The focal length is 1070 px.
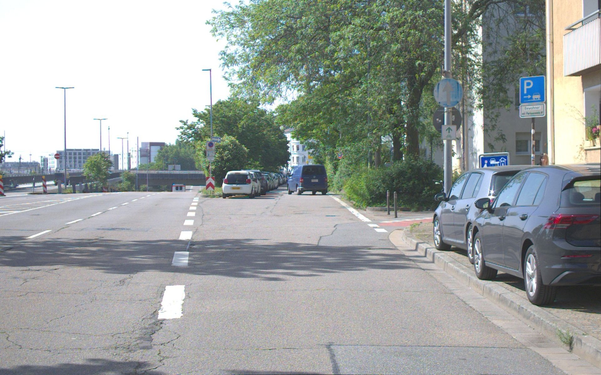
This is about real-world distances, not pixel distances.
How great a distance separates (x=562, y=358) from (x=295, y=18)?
32915mm

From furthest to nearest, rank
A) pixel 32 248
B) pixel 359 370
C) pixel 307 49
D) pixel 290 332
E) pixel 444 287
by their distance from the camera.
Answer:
1. pixel 307 49
2. pixel 32 248
3. pixel 444 287
4. pixel 290 332
5. pixel 359 370

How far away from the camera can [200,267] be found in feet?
53.6

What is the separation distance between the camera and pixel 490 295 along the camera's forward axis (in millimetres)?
13131

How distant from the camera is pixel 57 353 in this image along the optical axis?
8.86 meters

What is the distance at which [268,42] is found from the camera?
43.4 meters

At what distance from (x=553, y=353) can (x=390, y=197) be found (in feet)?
100

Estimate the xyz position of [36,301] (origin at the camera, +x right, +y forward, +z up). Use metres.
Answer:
(-2.98, 12.19, -1.33)

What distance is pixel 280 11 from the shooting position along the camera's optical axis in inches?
1610

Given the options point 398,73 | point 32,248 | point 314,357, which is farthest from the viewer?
point 398,73

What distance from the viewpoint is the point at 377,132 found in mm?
48346

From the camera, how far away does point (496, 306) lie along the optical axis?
12.2 metres

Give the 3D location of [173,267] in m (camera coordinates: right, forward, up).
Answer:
(-1.89, 16.20, -1.26)

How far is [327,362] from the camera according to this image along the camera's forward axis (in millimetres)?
8521

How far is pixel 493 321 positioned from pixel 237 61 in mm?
35093

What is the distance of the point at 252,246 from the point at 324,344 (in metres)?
11.2

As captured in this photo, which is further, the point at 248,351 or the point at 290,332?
the point at 290,332

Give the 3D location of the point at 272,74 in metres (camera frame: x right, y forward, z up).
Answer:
(-0.96, 40.03, 4.07)

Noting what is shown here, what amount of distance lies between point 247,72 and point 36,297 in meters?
29.4

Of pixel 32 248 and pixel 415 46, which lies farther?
pixel 415 46

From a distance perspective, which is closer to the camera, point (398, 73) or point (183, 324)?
point (183, 324)

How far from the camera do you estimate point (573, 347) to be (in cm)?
933

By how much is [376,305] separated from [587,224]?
2750 millimetres
